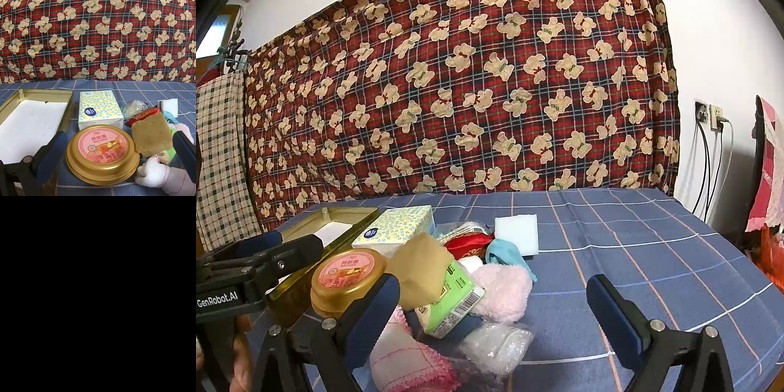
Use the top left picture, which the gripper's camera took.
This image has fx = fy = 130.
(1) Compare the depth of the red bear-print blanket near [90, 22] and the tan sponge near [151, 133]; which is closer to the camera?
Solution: the tan sponge
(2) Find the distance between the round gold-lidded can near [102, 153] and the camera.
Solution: about 17.1 cm
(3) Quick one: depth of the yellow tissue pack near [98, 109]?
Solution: about 27.2 cm
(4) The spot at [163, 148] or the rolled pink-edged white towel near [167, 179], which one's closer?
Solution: the rolled pink-edged white towel near [167, 179]
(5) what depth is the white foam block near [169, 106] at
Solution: about 29.2 cm
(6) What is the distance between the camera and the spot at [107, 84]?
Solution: about 53.0 cm
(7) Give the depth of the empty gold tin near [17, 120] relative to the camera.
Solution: about 29.3 cm
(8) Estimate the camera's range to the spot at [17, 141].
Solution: about 23.1 cm
